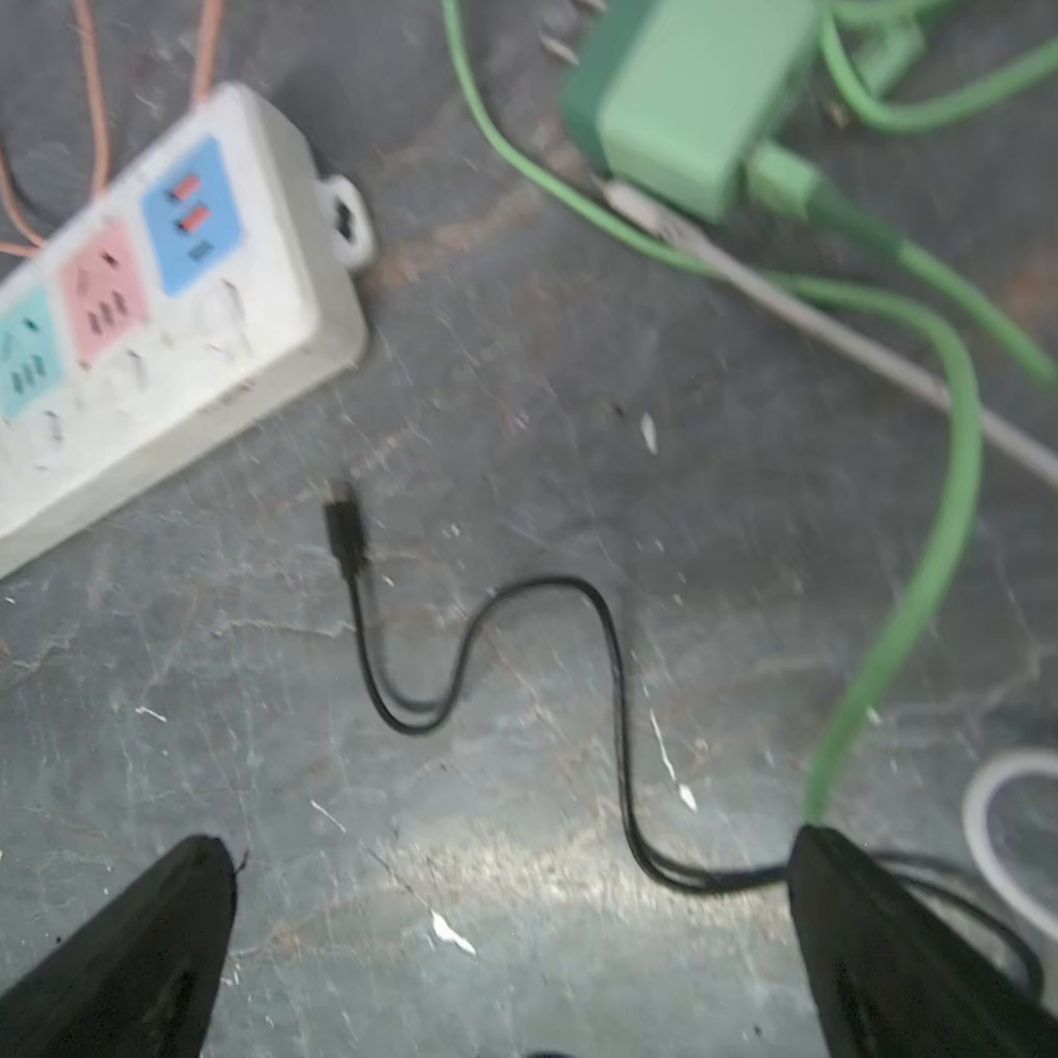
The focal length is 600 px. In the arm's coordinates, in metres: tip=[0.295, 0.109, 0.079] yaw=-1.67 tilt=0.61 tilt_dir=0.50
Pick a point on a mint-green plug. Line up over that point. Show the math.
Mint-green plug: at (681, 109)
Going straight down, the gripper lands at: (613, 726)
Offset right in the picture ≈ 0.022 m
Offset up in the picture ≈ 0.137 m
Picture right, in the arm's axes = (cos(yaw), sin(yaw)) = (cos(-1.67), sin(-1.67)) = (-0.099, -0.995)
Picture up, in the arm's axes = (-sin(yaw), cos(yaw)) = (0.995, -0.099)
Move = offset right × picture right + offset up × picture up = 0.022 × (-0.099, -0.995) + 0.137 × (0.995, -0.099) = (0.134, -0.035) m
Goal = tip + move = (0.295, 0.109) + (0.134, -0.035) = (0.429, 0.074) m
Length of the move = √(0.134² + (-0.035)²) = 0.138 m
Lined up already (within 0.02 m)? 0.138 ≥ 0.02, so no
